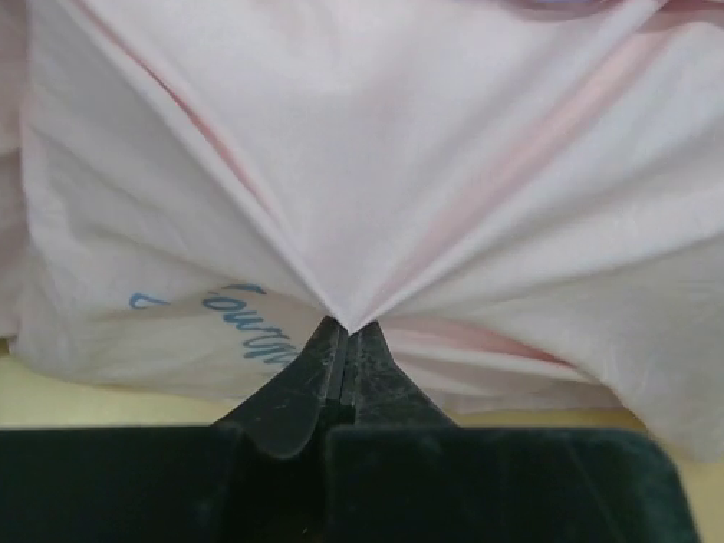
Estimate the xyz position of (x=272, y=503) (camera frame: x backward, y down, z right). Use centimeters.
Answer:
(-5.0, 2.1, -0.8)

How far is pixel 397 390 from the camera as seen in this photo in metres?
0.093

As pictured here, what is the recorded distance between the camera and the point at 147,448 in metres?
0.034

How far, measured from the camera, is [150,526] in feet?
0.102

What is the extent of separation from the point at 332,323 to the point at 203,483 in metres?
0.100

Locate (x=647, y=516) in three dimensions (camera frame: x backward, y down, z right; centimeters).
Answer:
(-3.1, 1.4, 1.6)

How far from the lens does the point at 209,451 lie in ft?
0.118

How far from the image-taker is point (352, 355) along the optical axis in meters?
0.111

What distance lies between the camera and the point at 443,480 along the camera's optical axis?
3.2 cm

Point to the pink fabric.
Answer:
(342, 198)

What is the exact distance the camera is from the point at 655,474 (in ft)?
0.106

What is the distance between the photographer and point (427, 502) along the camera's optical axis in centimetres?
3.2

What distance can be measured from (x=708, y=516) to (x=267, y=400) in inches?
19.83
